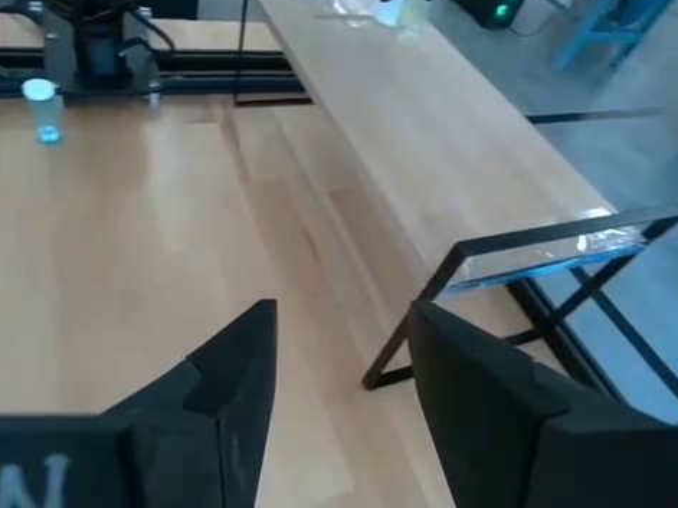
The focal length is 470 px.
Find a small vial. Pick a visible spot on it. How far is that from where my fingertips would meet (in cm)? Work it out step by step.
Where the fingertips would meet: pixel (342, 323), depth ≈ 10.9 cm
Small vial: pixel (41, 91), depth ≈ 45.0 cm
Forward = object depth − fingertip depth = 45.0 − 10.9 = 34.1 cm
Right of the fingertips ≈ -26.1 cm
Down from the fingertips ≈ -16.8 cm
Distance = √(forward² + right² + down²) = √(34.1² + (-26.1)² + (-16.8)²) = 46.1 cm
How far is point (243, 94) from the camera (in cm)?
62.1
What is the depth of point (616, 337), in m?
1.627
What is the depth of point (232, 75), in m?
0.622
